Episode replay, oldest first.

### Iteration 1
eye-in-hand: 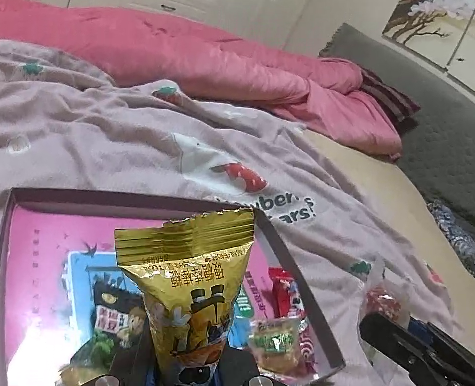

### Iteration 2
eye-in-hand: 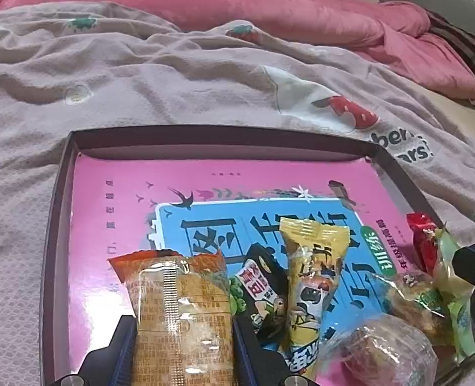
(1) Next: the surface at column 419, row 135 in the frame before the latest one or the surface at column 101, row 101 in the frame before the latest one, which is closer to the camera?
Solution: the surface at column 101, row 101 in the frame before the latest one
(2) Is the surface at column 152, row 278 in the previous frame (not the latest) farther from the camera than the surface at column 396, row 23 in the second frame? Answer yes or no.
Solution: no
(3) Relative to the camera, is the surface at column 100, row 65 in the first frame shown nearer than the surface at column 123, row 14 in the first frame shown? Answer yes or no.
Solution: yes
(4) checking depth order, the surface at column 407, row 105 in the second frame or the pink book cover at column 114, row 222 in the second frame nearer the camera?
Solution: the pink book cover at column 114, row 222 in the second frame
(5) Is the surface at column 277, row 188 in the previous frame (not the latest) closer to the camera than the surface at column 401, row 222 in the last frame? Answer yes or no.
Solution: no
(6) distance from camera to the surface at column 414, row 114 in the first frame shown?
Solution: roughly 149.7 centimeters
